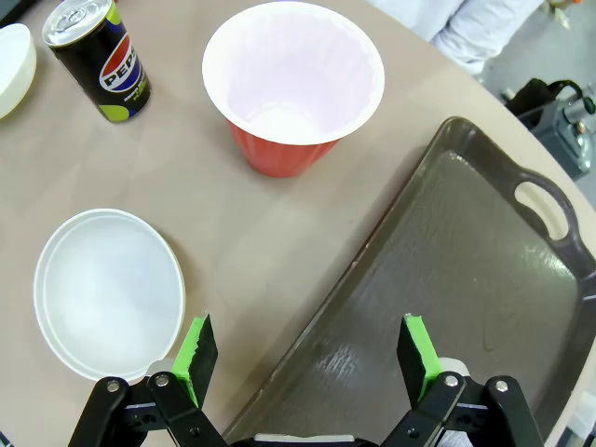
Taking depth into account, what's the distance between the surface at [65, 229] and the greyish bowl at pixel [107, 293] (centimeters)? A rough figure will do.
6
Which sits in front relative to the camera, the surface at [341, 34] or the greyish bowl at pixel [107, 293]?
surface at [341, 34]
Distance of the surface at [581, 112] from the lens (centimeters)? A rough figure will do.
93
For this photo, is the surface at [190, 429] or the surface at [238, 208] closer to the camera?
surface at [190, 429]
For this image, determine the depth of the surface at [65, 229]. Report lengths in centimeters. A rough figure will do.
19
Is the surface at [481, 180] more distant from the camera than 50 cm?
No
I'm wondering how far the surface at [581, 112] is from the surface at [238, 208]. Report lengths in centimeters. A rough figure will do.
139
